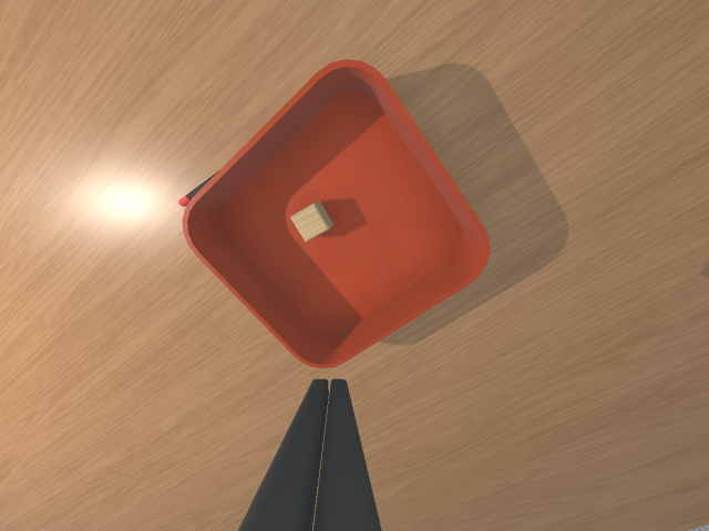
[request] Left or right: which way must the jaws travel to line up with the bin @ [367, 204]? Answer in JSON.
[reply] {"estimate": "right"}
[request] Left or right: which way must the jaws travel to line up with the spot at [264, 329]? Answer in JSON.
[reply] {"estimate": "left"}
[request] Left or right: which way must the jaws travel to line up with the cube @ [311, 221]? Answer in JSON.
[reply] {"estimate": "left"}
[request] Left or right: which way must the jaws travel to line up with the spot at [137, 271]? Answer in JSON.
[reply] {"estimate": "left"}
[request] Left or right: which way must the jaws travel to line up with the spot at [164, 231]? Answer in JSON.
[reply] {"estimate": "left"}
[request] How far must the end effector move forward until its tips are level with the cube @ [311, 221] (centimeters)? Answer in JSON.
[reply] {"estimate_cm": 14.8}
